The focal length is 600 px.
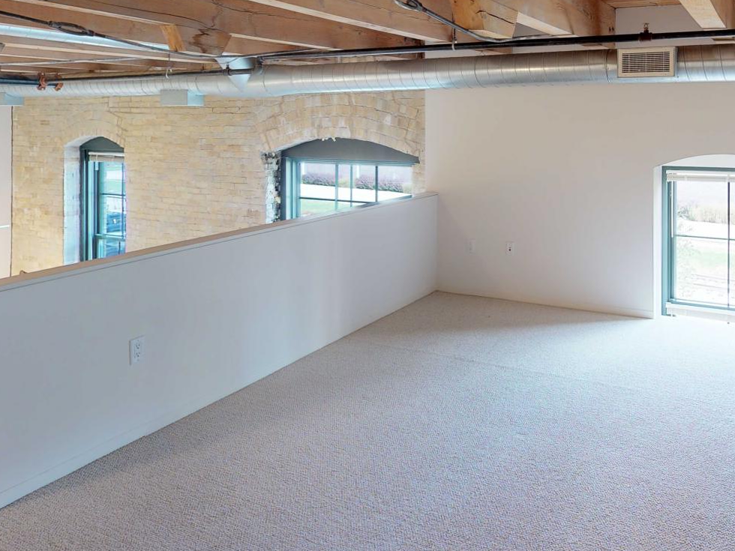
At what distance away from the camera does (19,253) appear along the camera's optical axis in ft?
30.5

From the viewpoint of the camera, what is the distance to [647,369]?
378 cm

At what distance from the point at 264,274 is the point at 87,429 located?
1.25m

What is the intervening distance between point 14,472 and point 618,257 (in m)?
3.97

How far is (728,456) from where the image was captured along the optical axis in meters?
2.75

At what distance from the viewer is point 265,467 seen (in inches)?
128

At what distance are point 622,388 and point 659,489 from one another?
1034 mm

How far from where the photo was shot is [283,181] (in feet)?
23.4

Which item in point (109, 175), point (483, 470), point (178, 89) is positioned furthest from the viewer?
point (109, 175)

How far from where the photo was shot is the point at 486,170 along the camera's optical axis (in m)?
5.38

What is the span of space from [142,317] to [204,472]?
902 millimetres

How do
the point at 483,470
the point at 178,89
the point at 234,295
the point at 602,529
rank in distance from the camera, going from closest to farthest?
the point at 602,529 < the point at 483,470 < the point at 234,295 < the point at 178,89

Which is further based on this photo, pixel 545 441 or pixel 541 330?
pixel 541 330

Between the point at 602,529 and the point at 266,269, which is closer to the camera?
the point at 602,529

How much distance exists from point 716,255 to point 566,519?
304 cm

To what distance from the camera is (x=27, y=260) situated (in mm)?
9286

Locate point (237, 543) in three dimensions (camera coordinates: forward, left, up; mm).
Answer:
(2718, 433, -1020)

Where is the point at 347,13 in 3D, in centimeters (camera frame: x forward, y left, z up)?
(290, 7, 127)

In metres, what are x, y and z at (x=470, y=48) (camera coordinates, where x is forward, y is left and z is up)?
(3.23, -0.60, 1.28)

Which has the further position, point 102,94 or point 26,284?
point 102,94

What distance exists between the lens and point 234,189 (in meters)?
7.25

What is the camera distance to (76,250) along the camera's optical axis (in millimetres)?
9044

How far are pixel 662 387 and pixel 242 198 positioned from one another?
5084mm
